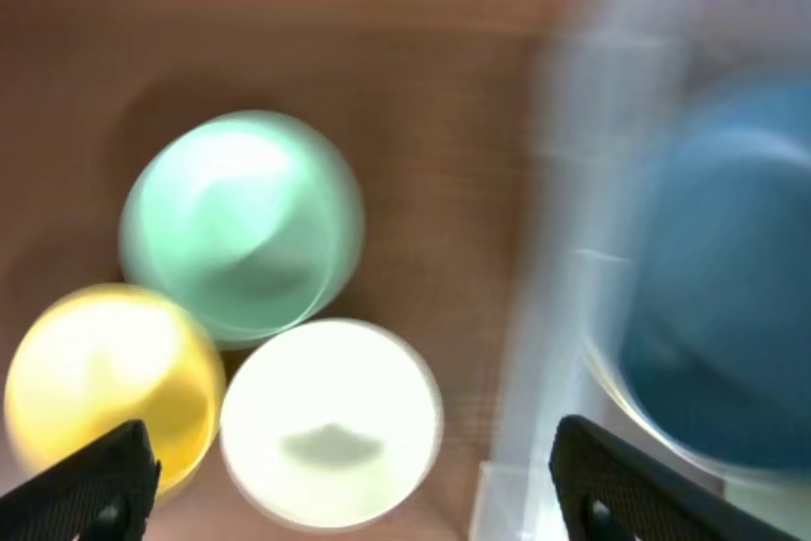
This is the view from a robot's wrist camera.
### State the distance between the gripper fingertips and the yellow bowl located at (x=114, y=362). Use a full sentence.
The straight-line distance between the gripper tips and the yellow bowl located at (x=114, y=362) is 0.277 metres.

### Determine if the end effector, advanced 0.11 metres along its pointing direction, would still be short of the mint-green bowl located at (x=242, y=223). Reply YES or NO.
YES

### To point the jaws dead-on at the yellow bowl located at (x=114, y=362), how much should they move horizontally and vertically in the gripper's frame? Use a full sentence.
The in-plane displacement from the gripper axis to the yellow bowl located at (x=114, y=362) amounts to 0.160 metres to the left and 0.123 metres down.

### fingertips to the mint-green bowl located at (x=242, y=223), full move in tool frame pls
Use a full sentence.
The fingertips will meet the mint-green bowl located at (x=242, y=223) after a gripper-frame move of 0.075 metres to the left, 0.039 metres down and 0.228 metres forward.

